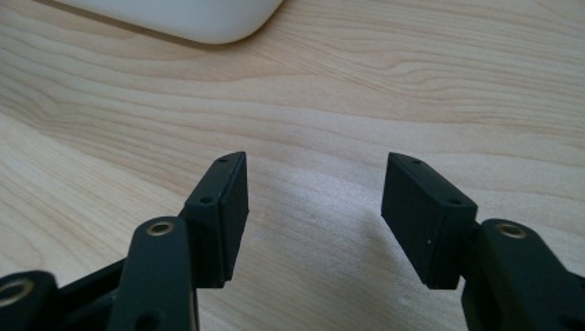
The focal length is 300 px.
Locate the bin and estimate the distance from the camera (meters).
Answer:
(186, 17), 0.148 meters

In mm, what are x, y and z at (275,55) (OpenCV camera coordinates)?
(-9, -60, 164)

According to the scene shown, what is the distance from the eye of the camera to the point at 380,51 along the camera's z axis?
16.0 centimetres

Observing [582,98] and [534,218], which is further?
[582,98]

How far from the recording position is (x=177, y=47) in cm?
17.3

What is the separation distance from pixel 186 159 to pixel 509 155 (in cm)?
14.1

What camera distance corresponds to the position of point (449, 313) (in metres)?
0.10

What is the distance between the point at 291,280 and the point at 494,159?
0.10 metres

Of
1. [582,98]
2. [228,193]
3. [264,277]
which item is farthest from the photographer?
[582,98]

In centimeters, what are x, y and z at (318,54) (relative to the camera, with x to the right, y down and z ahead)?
(1.4, -6.0, 16.2)

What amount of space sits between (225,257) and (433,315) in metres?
0.08

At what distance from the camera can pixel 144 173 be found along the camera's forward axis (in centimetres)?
13.6

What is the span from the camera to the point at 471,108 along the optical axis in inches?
5.47

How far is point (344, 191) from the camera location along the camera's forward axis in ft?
0.41

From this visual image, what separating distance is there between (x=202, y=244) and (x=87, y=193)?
0.09m

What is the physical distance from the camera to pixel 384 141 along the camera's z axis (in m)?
0.13

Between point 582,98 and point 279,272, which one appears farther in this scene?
point 582,98

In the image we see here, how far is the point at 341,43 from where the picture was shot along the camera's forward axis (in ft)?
0.54
